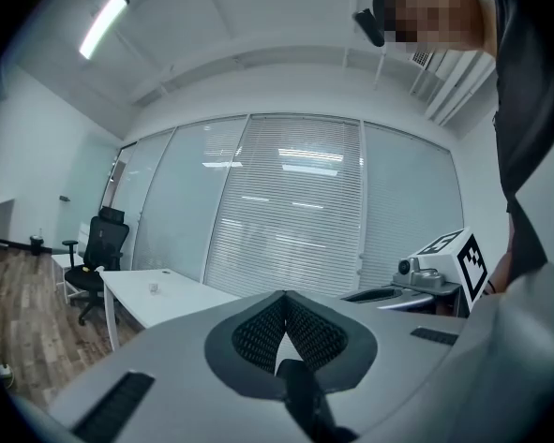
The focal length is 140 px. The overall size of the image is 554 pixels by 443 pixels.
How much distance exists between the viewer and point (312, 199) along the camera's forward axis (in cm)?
95.5

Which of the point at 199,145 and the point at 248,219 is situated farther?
the point at 199,145

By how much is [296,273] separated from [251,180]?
76.2 centimetres

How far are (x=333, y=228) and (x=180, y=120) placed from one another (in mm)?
2211

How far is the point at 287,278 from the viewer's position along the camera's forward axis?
88.2 cm

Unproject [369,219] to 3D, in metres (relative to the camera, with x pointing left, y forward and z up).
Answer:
(-0.621, 0.844, 0.015)

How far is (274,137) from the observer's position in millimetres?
1127

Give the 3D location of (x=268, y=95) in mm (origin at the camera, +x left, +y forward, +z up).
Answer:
(101, 1244, 1378)

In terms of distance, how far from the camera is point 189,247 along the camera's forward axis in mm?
1056

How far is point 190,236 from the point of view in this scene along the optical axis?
1.07 metres

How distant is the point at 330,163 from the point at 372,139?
0.47 m

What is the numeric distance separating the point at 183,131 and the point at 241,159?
1074 millimetres

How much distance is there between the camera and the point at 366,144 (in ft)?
3.11

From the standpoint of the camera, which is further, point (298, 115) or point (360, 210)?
point (298, 115)

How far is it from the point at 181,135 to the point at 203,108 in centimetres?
44.1

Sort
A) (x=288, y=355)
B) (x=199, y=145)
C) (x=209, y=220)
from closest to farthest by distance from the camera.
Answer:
(x=288, y=355)
(x=209, y=220)
(x=199, y=145)

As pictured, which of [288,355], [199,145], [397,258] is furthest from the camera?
[199,145]

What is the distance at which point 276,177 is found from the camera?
40.90 inches

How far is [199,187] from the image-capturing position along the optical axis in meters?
1.16

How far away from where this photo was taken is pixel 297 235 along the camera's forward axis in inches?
36.42

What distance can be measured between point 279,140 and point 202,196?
809mm

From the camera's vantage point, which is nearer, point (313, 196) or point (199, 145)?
point (313, 196)

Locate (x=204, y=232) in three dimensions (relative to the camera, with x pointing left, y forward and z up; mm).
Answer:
(572, 1055, -88)
